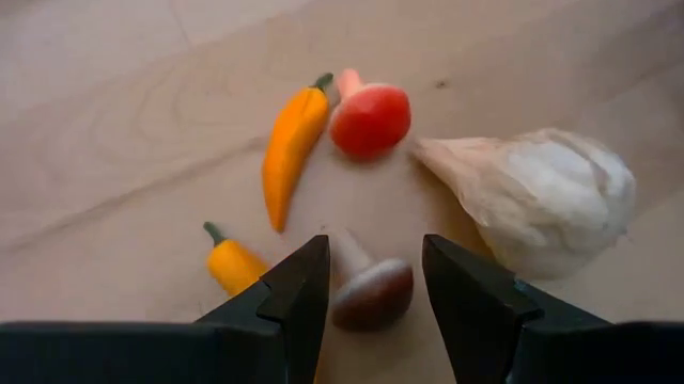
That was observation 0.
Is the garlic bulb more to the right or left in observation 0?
Right.

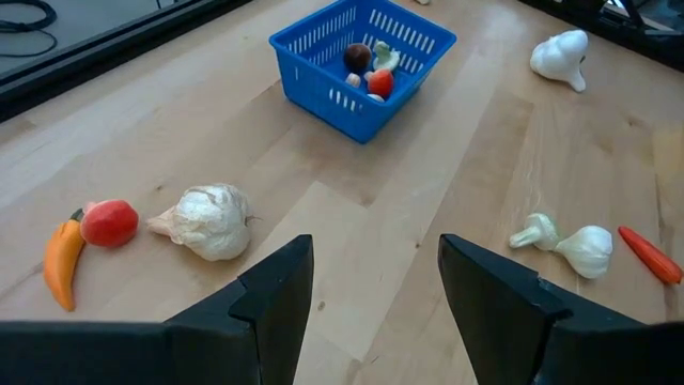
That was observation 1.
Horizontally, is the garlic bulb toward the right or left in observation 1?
Left.

